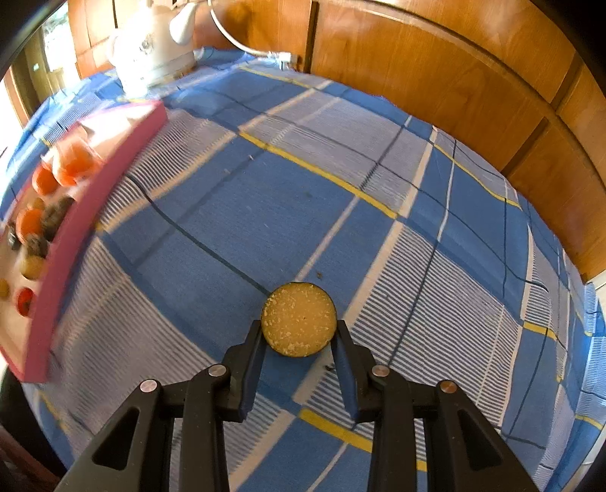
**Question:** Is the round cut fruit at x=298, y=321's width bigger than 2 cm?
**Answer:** Yes

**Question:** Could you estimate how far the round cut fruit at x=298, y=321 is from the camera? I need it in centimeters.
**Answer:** 10.4

